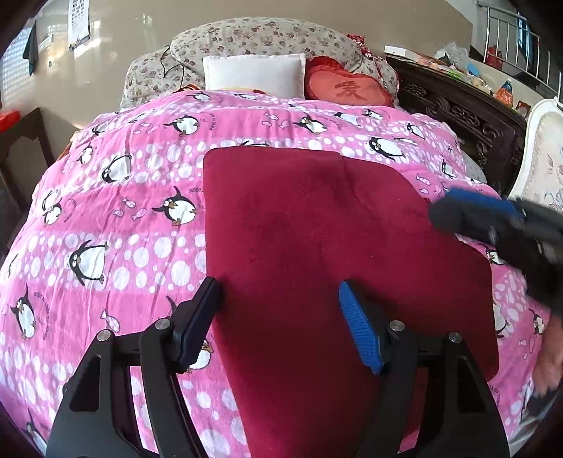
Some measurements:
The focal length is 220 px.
[request] Is a pink penguin quilt visible?
[reply] yes
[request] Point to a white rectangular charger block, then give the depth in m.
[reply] No white rectangular charger block in view, so I can't say.
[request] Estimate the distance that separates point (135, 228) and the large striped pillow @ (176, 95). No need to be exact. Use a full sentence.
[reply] This image doesn't seem to have a large striped pillow in it.
[request] Point to a white pillow, then give the depth in m.
[reply] (253, 74), 0.64 metres
[request] Need depth of the dark red garment @ (317, 254) from the camera. No need to be exact. Tell me briefly.
[reply] Approximately 0.12 metres.
